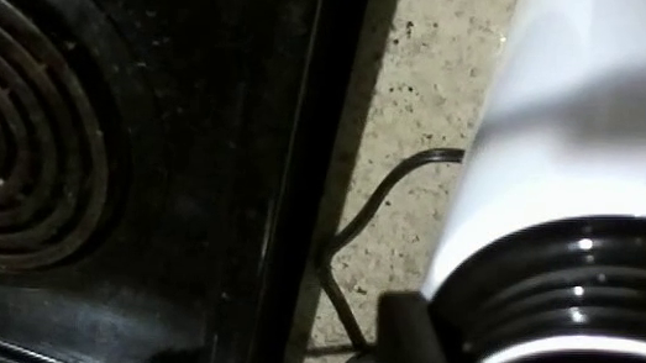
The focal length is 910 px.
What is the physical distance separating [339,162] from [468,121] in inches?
2.41

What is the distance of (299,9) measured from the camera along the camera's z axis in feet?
1.043

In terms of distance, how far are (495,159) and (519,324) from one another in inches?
1.65

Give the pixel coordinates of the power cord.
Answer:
(376,200)

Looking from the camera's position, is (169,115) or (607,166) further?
(169,115)

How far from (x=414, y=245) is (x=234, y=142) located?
0.114 metres

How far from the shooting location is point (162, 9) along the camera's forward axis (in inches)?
13.19

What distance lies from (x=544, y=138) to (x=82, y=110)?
23.2cm

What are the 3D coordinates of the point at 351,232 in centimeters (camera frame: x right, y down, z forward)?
(1.3, 2.5, 43.1)

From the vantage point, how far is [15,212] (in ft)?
1.309

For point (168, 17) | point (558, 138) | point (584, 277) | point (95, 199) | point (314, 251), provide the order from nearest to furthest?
point (584, 277) < point (558, 138) < point (168, 17) < point (95, 199) < point (314, 251)

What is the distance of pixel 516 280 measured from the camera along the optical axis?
0.151 m

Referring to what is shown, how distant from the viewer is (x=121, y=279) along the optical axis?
418 millimetres

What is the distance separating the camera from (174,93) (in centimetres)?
35.4

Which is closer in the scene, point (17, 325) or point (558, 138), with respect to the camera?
point (558, 138)

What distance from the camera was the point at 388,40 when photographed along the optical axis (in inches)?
14.69

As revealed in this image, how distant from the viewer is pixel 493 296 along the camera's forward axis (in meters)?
0.152

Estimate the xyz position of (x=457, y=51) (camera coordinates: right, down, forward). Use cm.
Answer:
(5.3, -5.1, 37.1)
